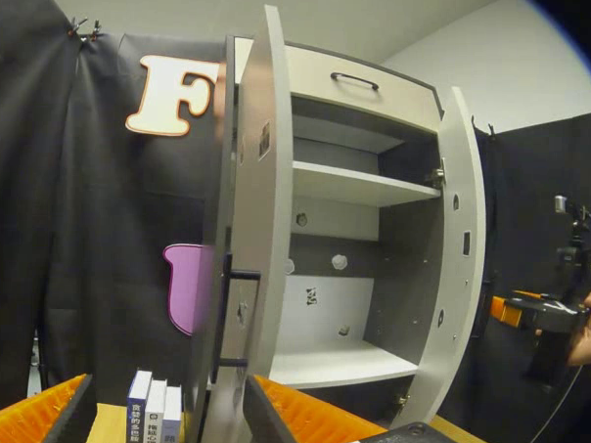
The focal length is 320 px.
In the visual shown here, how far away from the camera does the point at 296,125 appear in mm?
748

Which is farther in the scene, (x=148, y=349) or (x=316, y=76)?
(x=148, y=349)

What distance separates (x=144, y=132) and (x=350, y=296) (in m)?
0.750

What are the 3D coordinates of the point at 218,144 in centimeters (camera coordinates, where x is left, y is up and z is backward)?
(13.2, 16.1, -54.4)

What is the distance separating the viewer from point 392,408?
0.604 m

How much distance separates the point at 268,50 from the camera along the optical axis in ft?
0.933

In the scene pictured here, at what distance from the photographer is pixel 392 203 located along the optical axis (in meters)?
0.838

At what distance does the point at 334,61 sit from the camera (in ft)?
1.983

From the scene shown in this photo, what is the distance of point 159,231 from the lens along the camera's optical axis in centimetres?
73.8

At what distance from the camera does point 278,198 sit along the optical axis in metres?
0.252

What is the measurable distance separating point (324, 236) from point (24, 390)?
865 mm

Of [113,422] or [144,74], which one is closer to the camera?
[113,422]

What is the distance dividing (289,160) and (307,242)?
1.876 ft

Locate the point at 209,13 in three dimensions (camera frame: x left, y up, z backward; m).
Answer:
(0.317, 1.340, -1.360)

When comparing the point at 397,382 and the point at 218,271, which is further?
the point at 397,382

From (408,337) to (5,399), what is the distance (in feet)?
3.021

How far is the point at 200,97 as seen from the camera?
30.86 inches
